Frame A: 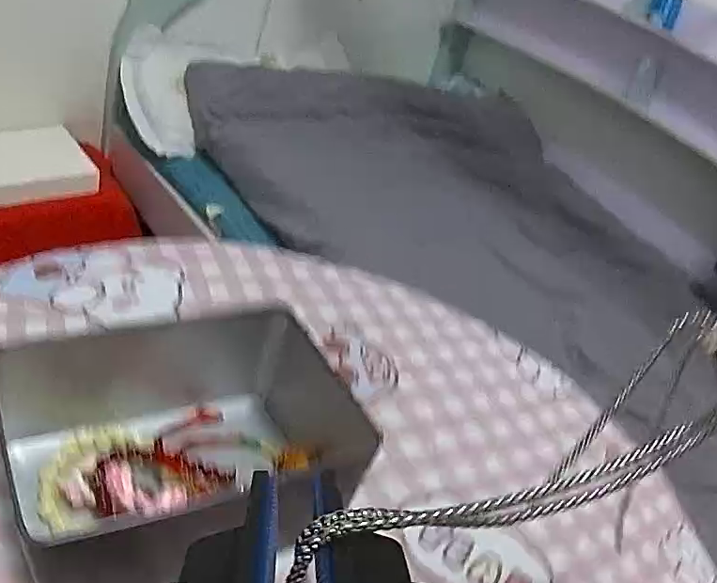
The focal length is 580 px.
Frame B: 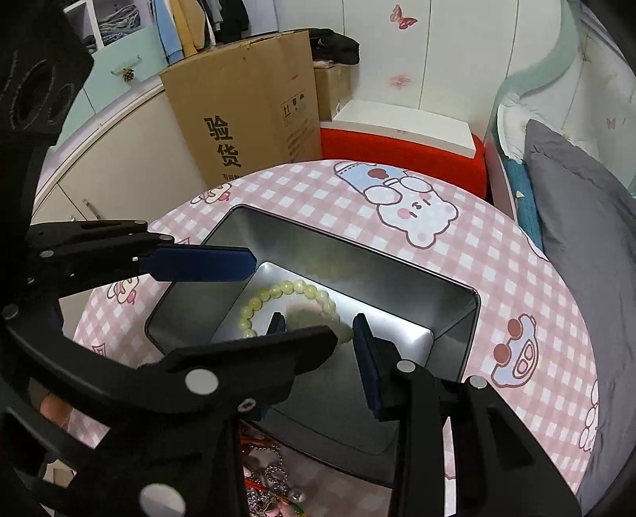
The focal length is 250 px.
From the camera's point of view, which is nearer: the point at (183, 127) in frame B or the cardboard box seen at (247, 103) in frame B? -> The cardboard box seen at (247, 103) in frame B is nearer the lens.
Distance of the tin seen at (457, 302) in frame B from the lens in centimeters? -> Depth: 10.7 cm.
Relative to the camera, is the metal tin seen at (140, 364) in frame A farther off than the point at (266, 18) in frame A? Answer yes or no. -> No.
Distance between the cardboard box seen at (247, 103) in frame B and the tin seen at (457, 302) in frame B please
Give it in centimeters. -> I get 71.9 cm.
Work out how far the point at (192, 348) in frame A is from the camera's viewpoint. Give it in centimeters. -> I'd estimate 26.2 cm.
